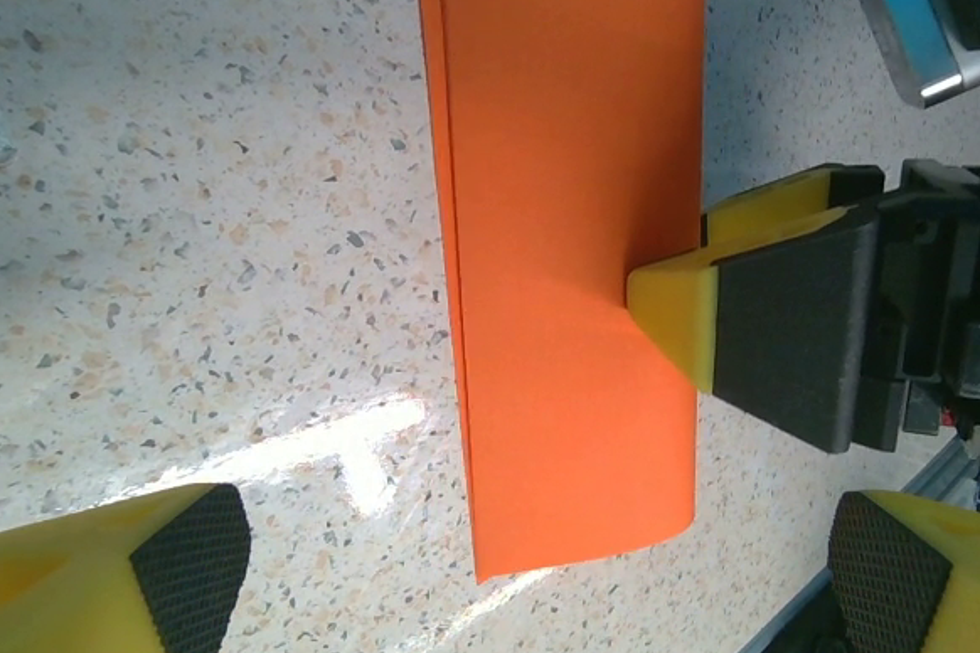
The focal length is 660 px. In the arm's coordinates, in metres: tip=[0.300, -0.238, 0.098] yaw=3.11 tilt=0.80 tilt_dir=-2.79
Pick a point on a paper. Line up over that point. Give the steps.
Paper: pixel (563, 211)
Where the gripper would land: (286, 366)
Gap right in the picture ≈ 0.076 m
Gap up in the picture ≈ 0.033 m
Picture right, in the arm's axes = (cos(yaw), sin(yaw)) = (cos(3.11), sin(3.11)) = (-1.000, 0.032)
Picture up, in the arm's axes = (-sin(yaw), cos(yaw)) = (-0.032, -1.000)
Move = gap right × picture right + gap up × picture up = 0.076 × (-1.000, 0.032) + 0.033 × (-0.032, -1.000) = (-0.077, -0.031) m
Goal = tip + move = (0.300, -0.238) + (-0.077, -0.031) = (0.223, -0.269) m
Length of the move = √((-0.077)² + (-0.031)²) = 0.083 m
Lined up to begin with (within 0.02 m)? 0.083 ≥ 0.02, so no
